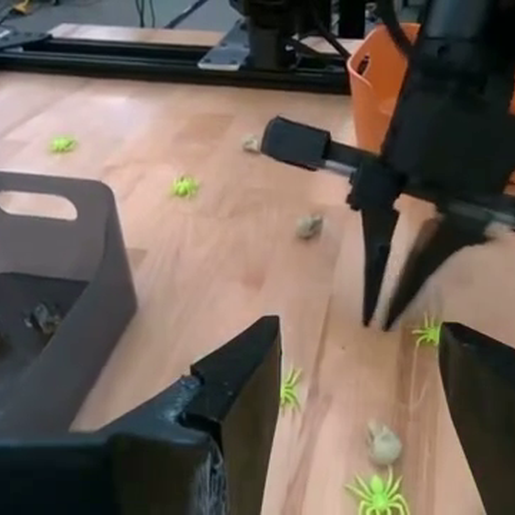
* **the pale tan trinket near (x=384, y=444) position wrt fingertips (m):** right by 0.027, down by 0.113, forward by 0.094
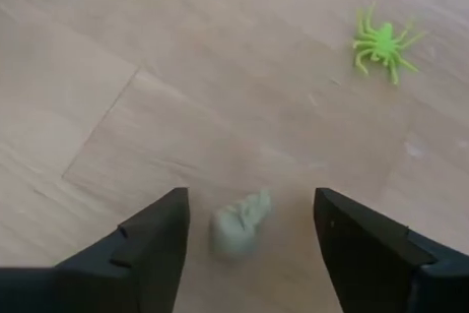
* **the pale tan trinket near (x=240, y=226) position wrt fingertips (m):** left by 0.002, down by 0.010, forward by 0.000
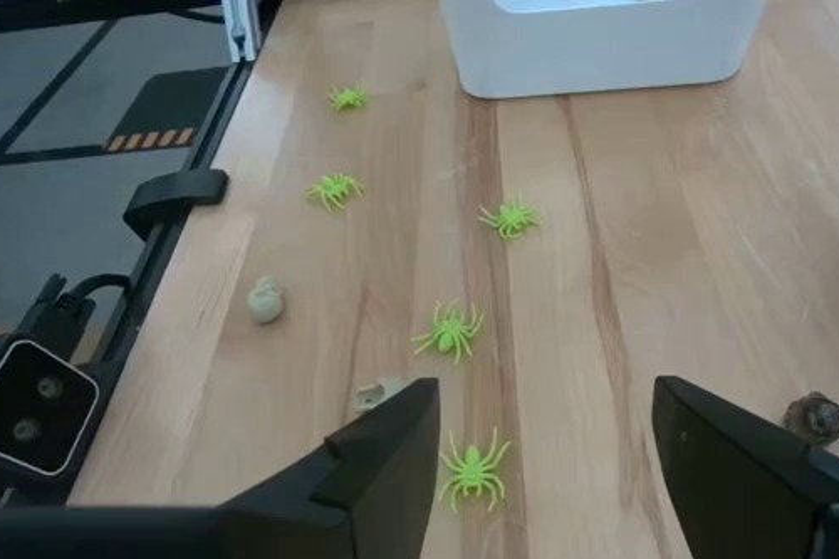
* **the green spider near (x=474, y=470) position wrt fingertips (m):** left by 0.017, down by 0.076, forward by 0.074
